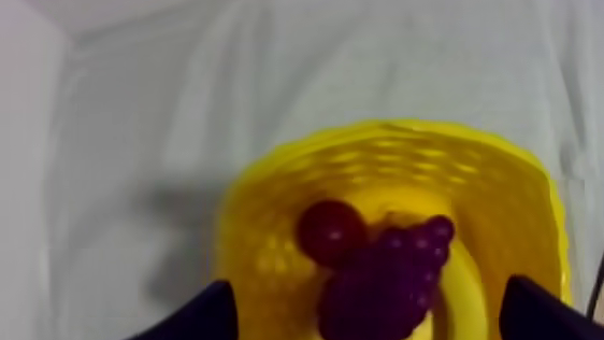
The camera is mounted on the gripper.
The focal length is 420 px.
Tell me the width of the small red fruit in the real world. Round it. Tell me briefly.
The small red fruit: about 5 cm.
I want to know how far the small red fruit is from the camera. Round it. Answer in a sentence.
It's about 29 cm away.
Find the distance between the grapes and the camera. Round it. Answer in a sentence.
The grapes sit about 26 cm away.
